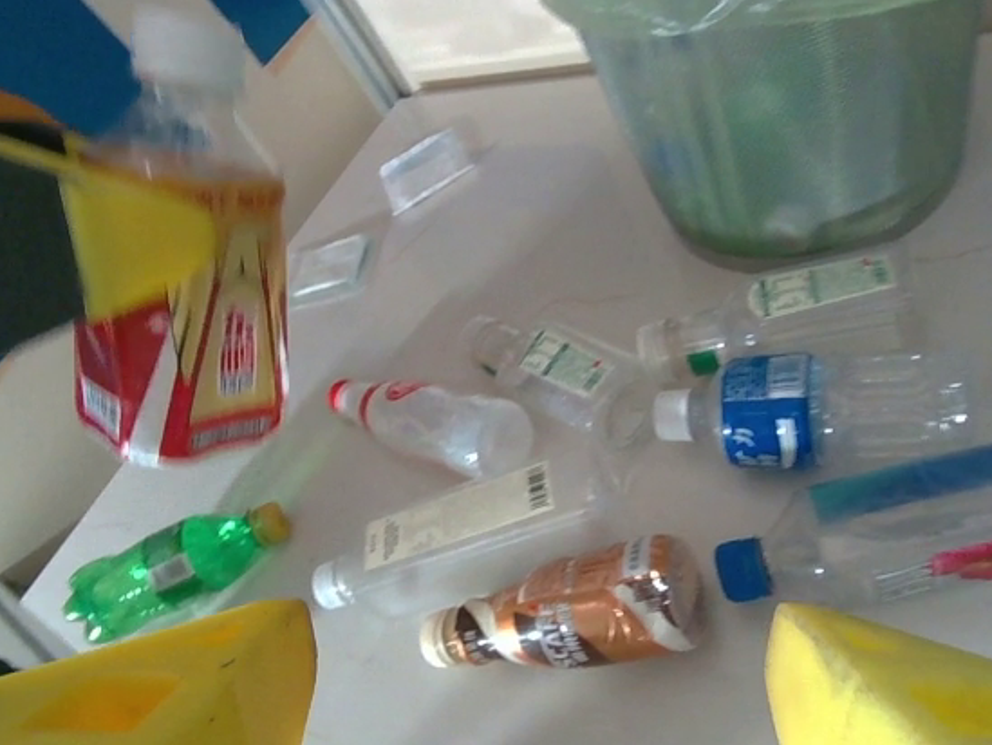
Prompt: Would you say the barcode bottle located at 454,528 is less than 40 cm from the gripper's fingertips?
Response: yes

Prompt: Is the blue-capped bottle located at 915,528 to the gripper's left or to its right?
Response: Right!

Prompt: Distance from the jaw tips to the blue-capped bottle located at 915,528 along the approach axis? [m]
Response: About 0.190 m, forward only.

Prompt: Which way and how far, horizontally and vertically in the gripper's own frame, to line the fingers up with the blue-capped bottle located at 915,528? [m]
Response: The in-plane displacement from the gripper axis to the blue-capped bottle located at 915,528 amounts to 0.171 m right and 0.131 m down.

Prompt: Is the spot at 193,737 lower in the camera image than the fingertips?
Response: Yes.

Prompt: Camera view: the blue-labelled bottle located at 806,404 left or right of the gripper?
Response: Should be right.

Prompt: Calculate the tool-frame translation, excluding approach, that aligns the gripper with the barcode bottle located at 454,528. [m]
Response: Aligning the claw with the barcode bottle located at 454,528 in the tool frame takes 0.049 m left and 0.190 m down.

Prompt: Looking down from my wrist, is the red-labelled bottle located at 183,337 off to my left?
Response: yes

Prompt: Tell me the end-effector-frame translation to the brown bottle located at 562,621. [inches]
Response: Using the gripper's own axes, the move from the fingertips to the brown bottle located at 562,621 is 0.5 in right, 7.7 in down and 7.7 in forward.

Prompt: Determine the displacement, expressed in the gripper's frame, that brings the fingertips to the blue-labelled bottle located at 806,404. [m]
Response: Measured from the fingertips in the tool frame, the blue-labelled bottle located at 806,404 lies 0.137 m right, 0.100 m down and 0.251 m forward.

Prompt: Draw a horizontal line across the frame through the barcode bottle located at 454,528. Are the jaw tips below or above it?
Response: The jaw tips appear below the barcode bottle located at 454,528 in the frame.

